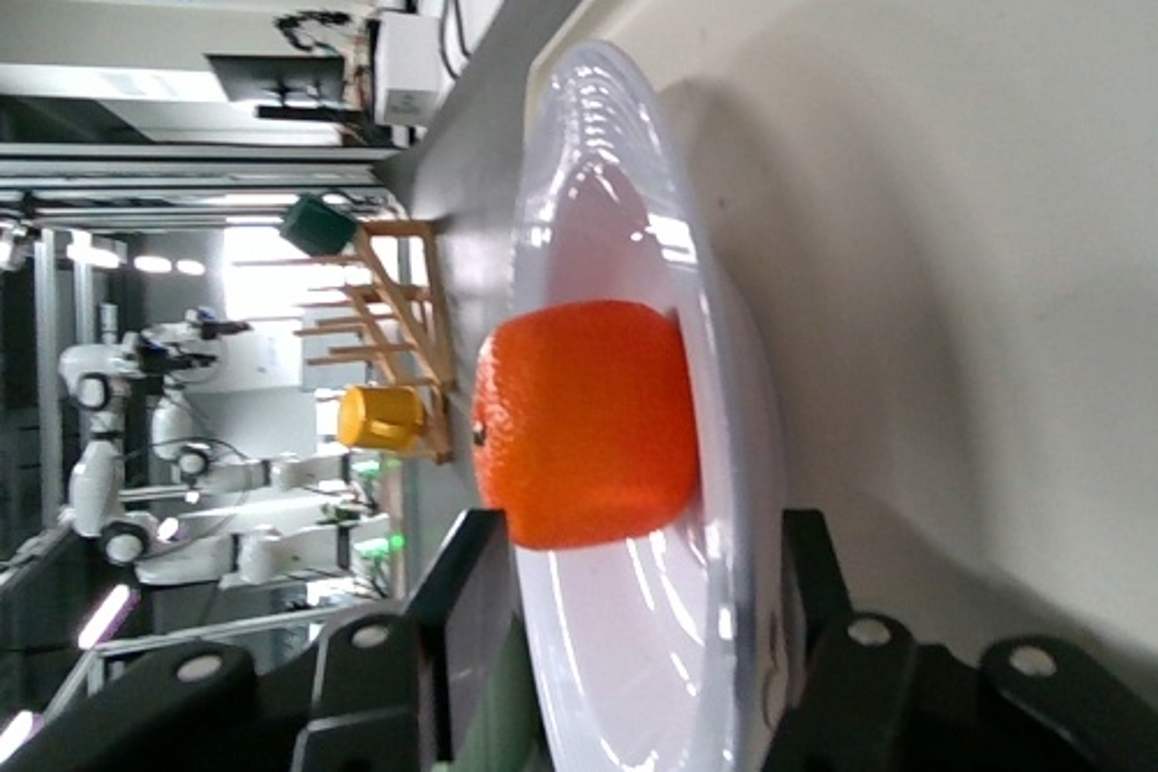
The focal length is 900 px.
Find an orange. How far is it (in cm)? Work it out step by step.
Location: (592, 424)
Opposite edges: (571, 303), (597, 546)
Apparent span = √((597 - 571)² + (546 - 303)²) = 244 px
Actual span ≈ 6.4 cm
Distance = focal length × actual span / apparent span = 900 × 6.4 / 244 = 23.6 cm
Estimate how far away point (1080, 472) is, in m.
0.121
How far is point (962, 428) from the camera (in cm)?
14.4
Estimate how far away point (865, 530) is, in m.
0.172
